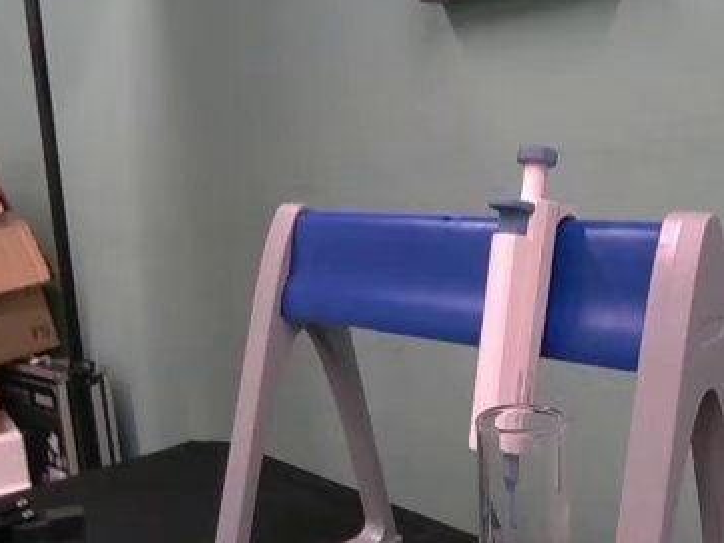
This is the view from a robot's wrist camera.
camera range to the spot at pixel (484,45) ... 35.8 inches
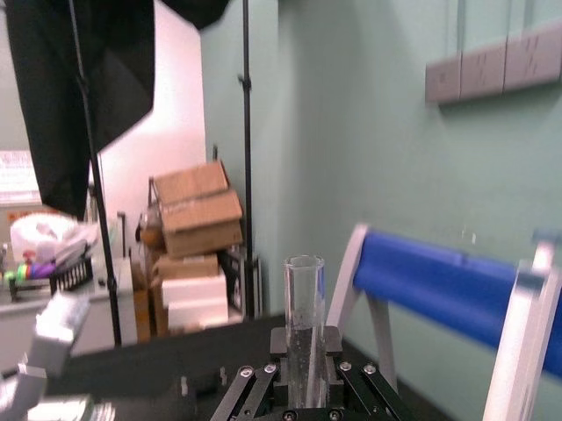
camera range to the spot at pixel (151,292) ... 69.1 inches
